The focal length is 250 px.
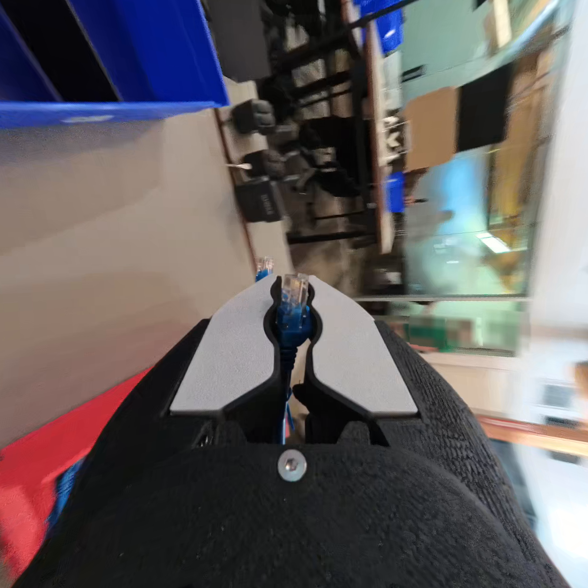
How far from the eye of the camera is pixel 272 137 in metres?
2.02

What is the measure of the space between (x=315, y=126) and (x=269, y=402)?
6.924 feet

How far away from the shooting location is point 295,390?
102mm

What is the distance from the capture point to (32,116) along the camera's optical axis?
177 millimetres

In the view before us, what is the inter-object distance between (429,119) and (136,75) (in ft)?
4.83

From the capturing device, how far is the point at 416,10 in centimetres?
266.9

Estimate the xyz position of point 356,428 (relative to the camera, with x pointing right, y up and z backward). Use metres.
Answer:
(0.015, -0.033, -0.060)

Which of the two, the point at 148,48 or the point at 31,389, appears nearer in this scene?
the point at 31,389

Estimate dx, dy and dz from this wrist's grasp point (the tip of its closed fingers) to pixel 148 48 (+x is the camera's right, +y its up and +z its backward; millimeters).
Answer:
(-180, 297, -161)

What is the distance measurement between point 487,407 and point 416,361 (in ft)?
18.00

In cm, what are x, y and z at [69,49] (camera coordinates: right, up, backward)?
(-19.0, 20.7, -20.9)

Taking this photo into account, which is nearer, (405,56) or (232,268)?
(232,268)

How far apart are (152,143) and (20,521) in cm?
40.0

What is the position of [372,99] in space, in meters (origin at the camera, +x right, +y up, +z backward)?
(0.421, 1.048, -1.328)

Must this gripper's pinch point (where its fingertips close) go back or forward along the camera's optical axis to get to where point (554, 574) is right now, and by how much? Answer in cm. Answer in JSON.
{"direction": "back", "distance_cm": 10.4}

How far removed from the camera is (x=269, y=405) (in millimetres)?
73

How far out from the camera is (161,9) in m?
0.28

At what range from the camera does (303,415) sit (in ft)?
7.41

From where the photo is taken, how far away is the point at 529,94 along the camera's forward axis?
8.969 ft

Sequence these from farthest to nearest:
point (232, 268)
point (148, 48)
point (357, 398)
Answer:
point (232, 268) > point (148, 48) > point (357, 398)

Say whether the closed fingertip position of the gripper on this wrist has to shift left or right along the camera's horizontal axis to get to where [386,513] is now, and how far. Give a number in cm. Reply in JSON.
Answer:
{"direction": "right", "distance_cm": 1.7}

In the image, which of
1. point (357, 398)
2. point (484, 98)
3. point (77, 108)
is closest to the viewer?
point (357, 398)

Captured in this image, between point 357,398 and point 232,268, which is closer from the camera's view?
point 357,398

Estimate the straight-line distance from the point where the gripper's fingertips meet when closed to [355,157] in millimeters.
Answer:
1752

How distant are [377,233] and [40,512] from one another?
1746 mm

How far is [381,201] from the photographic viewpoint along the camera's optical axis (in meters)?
1.51

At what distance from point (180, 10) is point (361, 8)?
184.5 cm
